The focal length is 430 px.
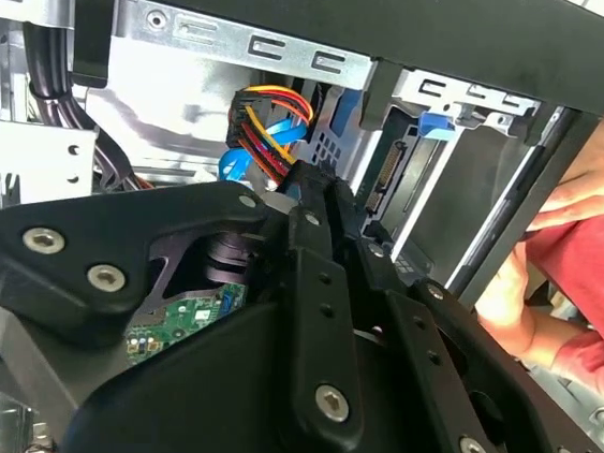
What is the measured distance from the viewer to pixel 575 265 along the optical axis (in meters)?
0.680

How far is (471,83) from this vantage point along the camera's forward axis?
6.52 inches

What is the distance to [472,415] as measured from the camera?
75mm

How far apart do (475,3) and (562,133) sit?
95 millimetres

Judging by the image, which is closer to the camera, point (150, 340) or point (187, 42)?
point (187, 42)

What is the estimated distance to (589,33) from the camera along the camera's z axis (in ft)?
0.559

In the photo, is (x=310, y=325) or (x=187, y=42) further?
(x=187, y=42)

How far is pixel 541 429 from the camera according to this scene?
0.270 ft

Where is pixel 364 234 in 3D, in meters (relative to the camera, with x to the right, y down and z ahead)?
(0.020, 0.003, 0.141)

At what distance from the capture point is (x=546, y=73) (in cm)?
17.4

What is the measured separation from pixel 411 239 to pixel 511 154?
0.106 metres

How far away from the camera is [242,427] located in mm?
61

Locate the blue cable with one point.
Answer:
(234, 163)

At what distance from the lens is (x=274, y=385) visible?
0.069 m

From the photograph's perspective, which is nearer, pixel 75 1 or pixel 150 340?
pixel 75 1

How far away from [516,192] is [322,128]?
0.107 meters

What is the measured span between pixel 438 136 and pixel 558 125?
0.212 feet

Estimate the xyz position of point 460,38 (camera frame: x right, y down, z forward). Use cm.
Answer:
(5.5, -6.6, 14.8)
